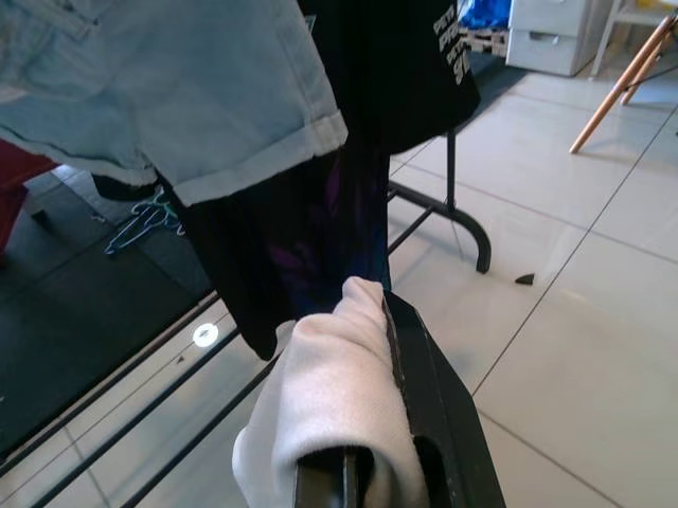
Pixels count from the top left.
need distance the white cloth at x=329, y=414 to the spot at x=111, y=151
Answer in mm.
431 mm
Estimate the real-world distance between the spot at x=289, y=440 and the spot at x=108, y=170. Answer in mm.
My estimate is 439 mm.
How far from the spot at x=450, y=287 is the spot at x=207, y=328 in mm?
I get 552 mm.
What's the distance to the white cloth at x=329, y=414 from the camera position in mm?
The depth is 63 mm.
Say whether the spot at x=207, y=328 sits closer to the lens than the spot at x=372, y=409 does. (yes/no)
no
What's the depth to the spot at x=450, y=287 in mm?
The camera is 941 mm from the spot at x=450, y=287.
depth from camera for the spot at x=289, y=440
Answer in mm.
Somewhere near 65 mm.
